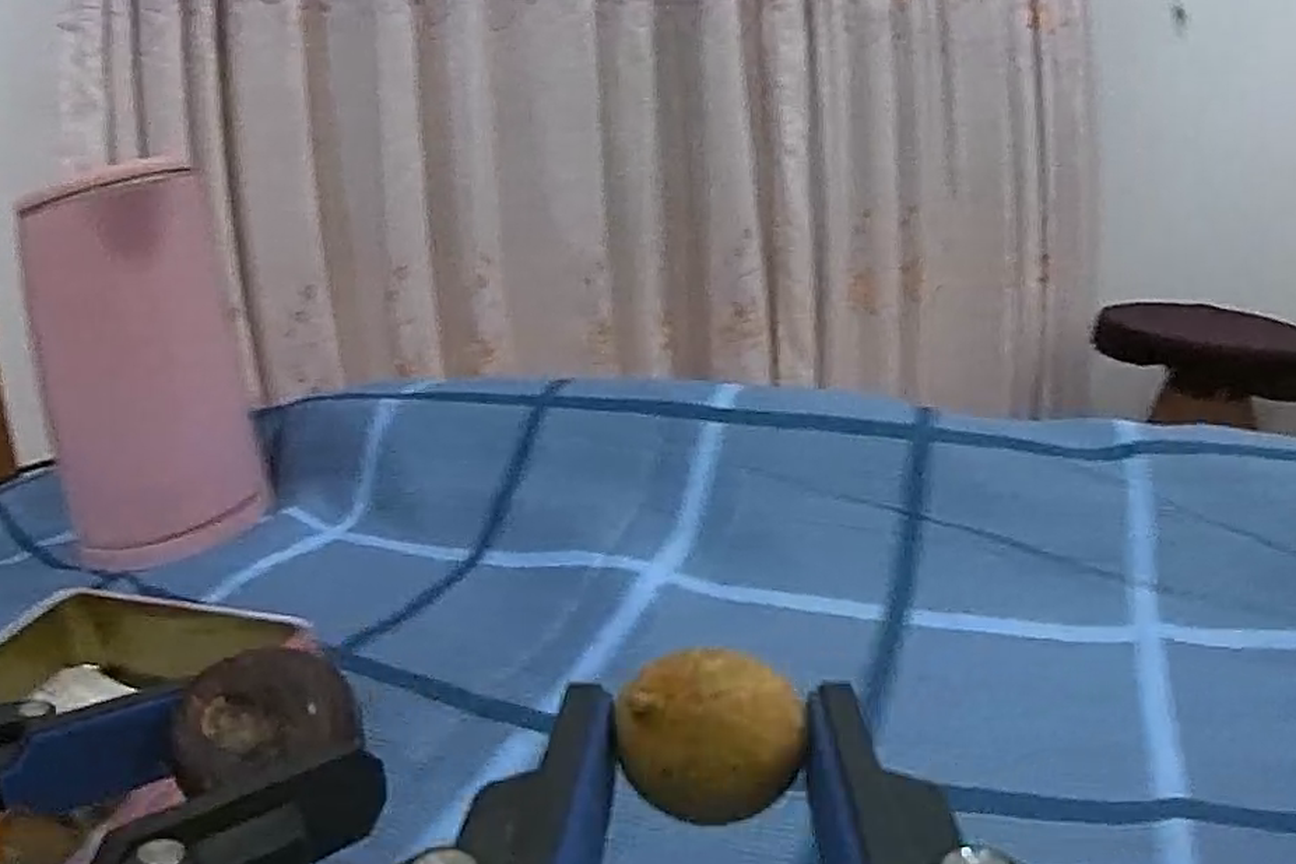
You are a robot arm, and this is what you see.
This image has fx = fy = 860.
<question>Give your best guess for how wide the yellow-green fruit is.</question>
<answer>2.5 cm</answer>
<question>i need the depth for the dark stool</question>
<answer>163.6 cm</answer>
